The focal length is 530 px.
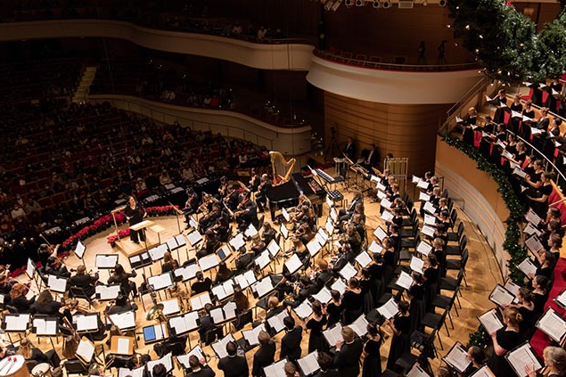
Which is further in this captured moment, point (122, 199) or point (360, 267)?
point (122, 199)

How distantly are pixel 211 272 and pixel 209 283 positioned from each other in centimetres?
187

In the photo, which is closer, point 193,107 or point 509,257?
point 509,257

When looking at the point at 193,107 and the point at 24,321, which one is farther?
the point at 193,107

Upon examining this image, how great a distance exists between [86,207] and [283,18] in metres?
13.8

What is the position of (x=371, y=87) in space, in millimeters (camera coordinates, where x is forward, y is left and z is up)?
(18265, -3088, 3515)

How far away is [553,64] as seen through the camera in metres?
10.7

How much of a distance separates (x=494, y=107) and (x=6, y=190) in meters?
16.3

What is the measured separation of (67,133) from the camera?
22615 mm

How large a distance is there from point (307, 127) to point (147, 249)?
1015 centimetres

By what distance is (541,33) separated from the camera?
1059 centimetres

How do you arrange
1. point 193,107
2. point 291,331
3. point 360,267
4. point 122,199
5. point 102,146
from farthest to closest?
point 193,107 > point 102,146 > point 122,199 > point 360,267 > point 291,331

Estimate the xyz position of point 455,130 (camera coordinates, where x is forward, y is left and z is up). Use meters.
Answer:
(16.16, -5.35, 1.80)

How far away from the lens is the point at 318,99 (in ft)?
84.6

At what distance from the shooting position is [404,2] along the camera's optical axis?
17780mm

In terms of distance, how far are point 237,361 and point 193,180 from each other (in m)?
12.3

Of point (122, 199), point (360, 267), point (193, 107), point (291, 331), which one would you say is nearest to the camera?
point (291, 331)

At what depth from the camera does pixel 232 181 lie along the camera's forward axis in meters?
19.9

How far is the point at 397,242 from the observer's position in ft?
36.4

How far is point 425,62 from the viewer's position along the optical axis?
19.6 m

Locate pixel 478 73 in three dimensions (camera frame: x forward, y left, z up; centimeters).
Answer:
(1708, -643, 379)

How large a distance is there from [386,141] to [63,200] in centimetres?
1178

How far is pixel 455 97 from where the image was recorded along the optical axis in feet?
57.0
